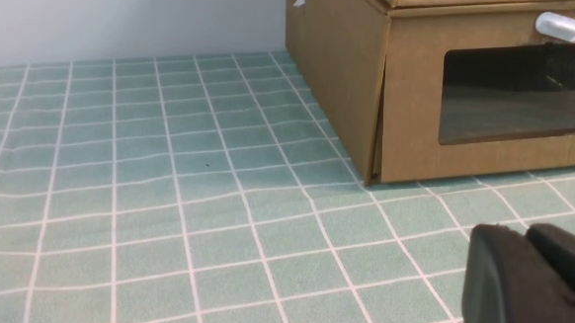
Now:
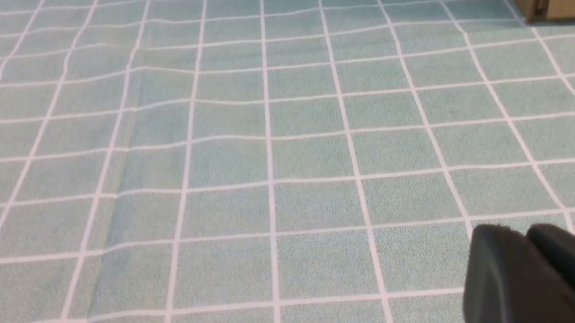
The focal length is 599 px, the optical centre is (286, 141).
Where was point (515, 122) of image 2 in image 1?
[358, 291]
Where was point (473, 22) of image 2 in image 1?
[318, 186]
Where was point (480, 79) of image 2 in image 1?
[326, 246]
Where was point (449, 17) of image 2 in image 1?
[296, 182]
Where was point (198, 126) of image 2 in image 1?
[34, 320]
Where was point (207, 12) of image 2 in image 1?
[56, 183]
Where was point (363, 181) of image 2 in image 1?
out of view
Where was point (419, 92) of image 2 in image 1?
[269, 262]
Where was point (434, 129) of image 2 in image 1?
[284, 304]
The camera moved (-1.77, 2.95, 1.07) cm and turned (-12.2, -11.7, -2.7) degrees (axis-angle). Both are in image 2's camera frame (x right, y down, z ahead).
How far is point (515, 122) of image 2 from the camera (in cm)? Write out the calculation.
Same point in image 1: (358, 291)
Lens distortion: small
Without the rotation = (358, 291) rotated by (12.2, 11.7, 2.7) degrees = (479, 170)
Disparity in y = 170 - 122 = 48 px
Pixels from centre = 170 - 141 = 29 px
Depth = (focal length * move down - pixels from centre * move ahead) / disparity = (599 * 2.95 - 29 * 1.07) / 48 = (1767.05 - 31.03) / 48 = 1736.02 / 48 = 36.2 cm
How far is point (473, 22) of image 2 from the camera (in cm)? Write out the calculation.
Same point in image 1: (318, 186)
Lens distortion: small
Without the rotation = (318, 186) rotated by (12.2, 11.7, 2.7) degrees = (446, 61)
Disparity in y = 61 - 22 = 39 px
Pixels from centre = 61 - 141 = -80 px
Depth = (focal length * move down - pixels from centre * move ahead) / disparity = (599 * 2.95 - (-80) * 1.07) / 39 = (1767.05 - (-85.6)) / 39 = 1852.65 / 39 = 47.5 cm
